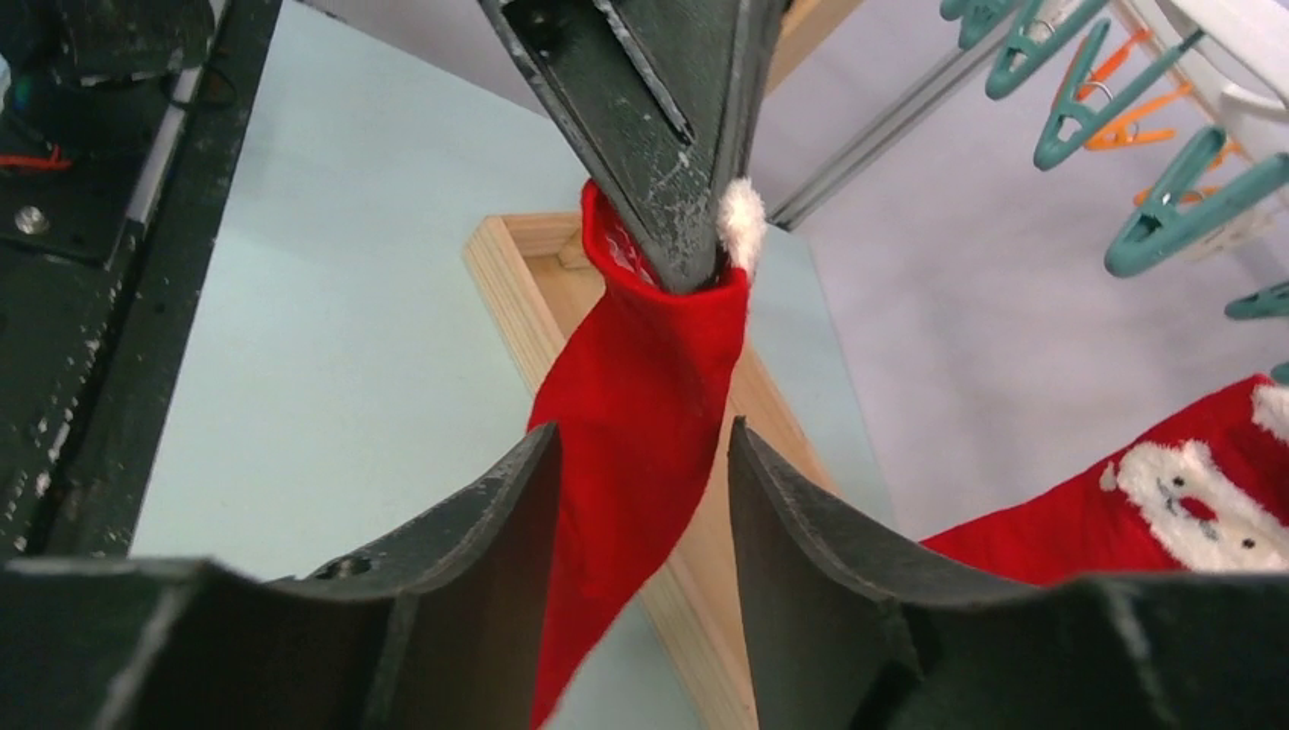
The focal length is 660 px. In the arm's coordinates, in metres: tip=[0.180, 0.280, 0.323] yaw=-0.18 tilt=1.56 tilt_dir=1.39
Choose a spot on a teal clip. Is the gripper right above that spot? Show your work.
Teal clip: pixel (1162, 228)
Going straight down, the gripper lands at: (640, 441)
Gap right in the picture ~ 0.168 m
Gap up in the picture ~ 0.106 m
Picture right, in the arm's axes = (cos(yaw), sin(yaw)) = (cos(-0.18), sin(-0.18)) = (0.984, -0.179)
Picture up, in the arm's axes = (-sin(yaw), cos(yaw)) = (0.179, 0.984)
Move = gap right * picture right + gap up * picture up = 0.168 * (0.984, -0.179) + 0.106 * (0.179, 0.984) = (0.184, 0.074) m
Target = tip + move = (0.180, 0.280) + (0.184, 0.074) = (0.364, 0.354) m
Length of the move = sqrt(0.184**2 + 0.074**2) = 0.198 m
Lined up (within 0.02 m)? 0.198 >= 0.02, so no
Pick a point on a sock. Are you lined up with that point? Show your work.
Sock: pixel (633, 394)
Going straight down, the gripper lands at: (640, 441)
Gap right in the picture ~ -0.005 m
Gap up in the picture ~ 0.009 m
Picture right, in the arm's axes = (cos(yaw), sin(yaw)) = (cos(-0.18), sin(-0.18)) = (0.984, -0.179)
Picture up, in the arm's axes = (-sin(yaw), cos(yaw)) = (0.179, 0.984)
Move = gap right * picture right + gap up * picture up = -0.005 * (0.984, -0.179) + 0.009 * (0.179, 0.984) = (-0.003, 0.010) m
Target = tip + move = (0.180, 0.280) + (-0.003, 0.010) = (0.177, 0.290) m
Length of the move = sqrt((-0.003)**2 + 0.010**2) = 0.010 m
Lined up (within 0.02 m)? 0.010 < 0.02, so yes
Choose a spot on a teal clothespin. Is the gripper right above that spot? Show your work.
Teal clothespin: pixel (1054, 151)
Going straight down, the gripper lands at: (640, 441)
Gap right in the picture ~ 0.168 m
Gap up in the picture ~ 0.172 m
Picture right, in the arm's axes = (cos(yaw), sin(yaw)) = (cos(-0.18), sin(-0.18)) = (0.984, -0.179)
Picture up, in the arm's axes = (-sin(yaw), cos(yaw)) = (0.179, 0.984)
Move = gap right * picture right + gap up * picture up = 0.168 * (0.984, -0.179) + 0.172 * (0.179, 0.984) = (0.196, 0.139) m
Target = tip + move = (0.180, 0.280) + (0.196, 0.139) = (0.376, 0.419) m
Length of the move = sqrt(0.196**2 + 0.139**2) = 0.240 m
Lined up (within 0.02 m)? 0.240 >= 0.02, so no
